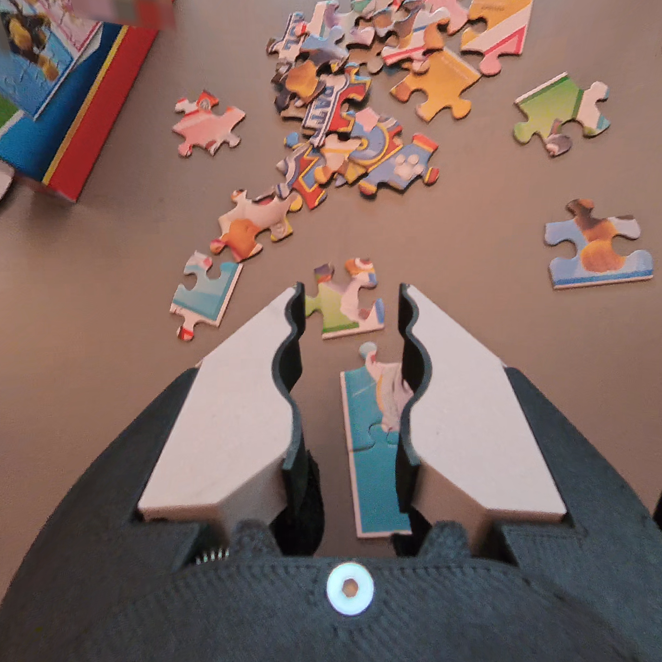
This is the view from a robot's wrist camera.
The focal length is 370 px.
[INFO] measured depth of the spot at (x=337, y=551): 6.9 inches
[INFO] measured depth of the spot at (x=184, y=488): 2.7 inches
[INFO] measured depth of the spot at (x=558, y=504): 2.4 inches
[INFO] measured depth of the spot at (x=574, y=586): 2.0 inches
